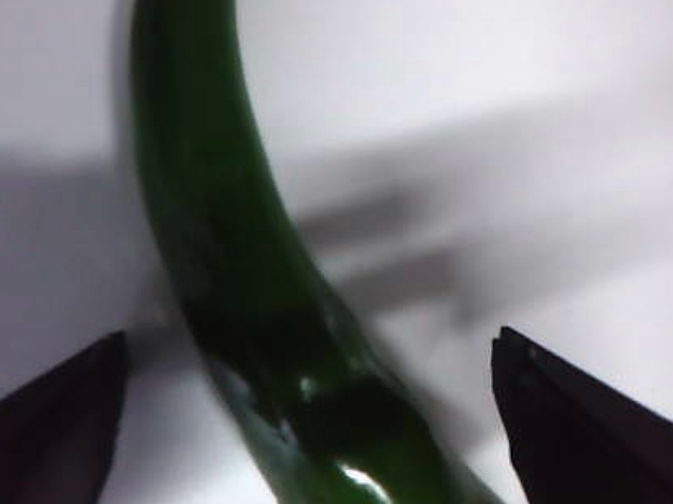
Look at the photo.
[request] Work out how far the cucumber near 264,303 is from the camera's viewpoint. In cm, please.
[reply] 12 centimetres
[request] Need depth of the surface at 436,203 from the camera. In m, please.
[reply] 0.16 metres
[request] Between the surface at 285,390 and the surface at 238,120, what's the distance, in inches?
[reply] 2 inches
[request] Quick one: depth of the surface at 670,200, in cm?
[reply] 17 centimetres
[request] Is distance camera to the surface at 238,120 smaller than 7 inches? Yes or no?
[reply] yes
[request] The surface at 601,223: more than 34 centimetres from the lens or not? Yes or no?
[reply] no
